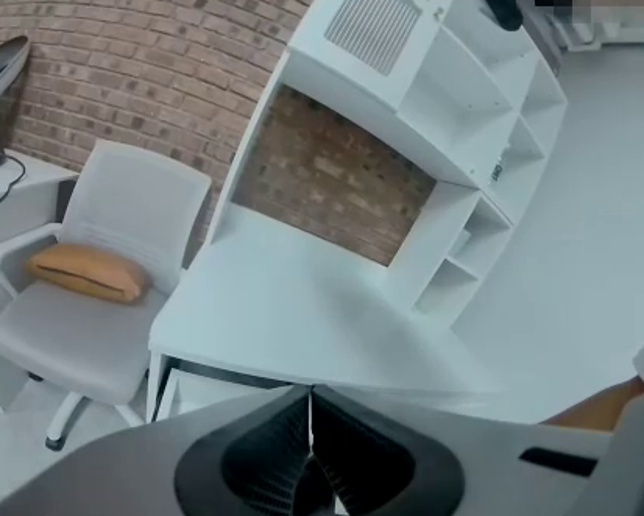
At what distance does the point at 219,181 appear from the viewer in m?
0.771

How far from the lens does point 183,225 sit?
70.3 centimetres

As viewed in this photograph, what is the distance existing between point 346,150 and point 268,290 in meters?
0.617

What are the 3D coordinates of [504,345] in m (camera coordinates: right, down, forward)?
(0.816, 0.375, 0.866)

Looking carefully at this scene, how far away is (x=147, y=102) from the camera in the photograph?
59.4 cm

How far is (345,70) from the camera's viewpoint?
45.9 centimetres

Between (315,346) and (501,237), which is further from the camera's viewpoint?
(501,237)

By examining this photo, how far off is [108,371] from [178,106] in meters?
0.814

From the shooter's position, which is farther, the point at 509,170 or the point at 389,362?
the point at 509,170

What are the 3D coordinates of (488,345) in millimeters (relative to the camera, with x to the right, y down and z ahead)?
(766, 387, 914)

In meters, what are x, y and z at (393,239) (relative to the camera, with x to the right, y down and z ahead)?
(0.325, -0.087, 1.051)

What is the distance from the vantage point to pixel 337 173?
0.867 metres

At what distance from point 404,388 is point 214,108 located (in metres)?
0.953

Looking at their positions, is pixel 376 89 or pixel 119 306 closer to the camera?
pixel 376 89

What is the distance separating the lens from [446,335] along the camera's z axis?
0.812m

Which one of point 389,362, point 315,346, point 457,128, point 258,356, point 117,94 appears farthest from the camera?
point 457,128

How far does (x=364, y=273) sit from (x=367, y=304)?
0.265 metres

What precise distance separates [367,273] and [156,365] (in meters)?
0.811

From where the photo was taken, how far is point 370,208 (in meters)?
0.960

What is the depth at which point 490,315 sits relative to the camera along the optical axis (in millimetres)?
930

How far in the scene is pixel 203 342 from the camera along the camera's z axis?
11.35 inches

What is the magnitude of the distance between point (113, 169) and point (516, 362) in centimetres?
172.6

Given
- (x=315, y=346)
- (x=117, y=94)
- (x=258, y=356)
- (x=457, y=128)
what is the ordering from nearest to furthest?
(x=258, y=356), (x=315, y=346), (x=117, y=94), (x=457, y=128)
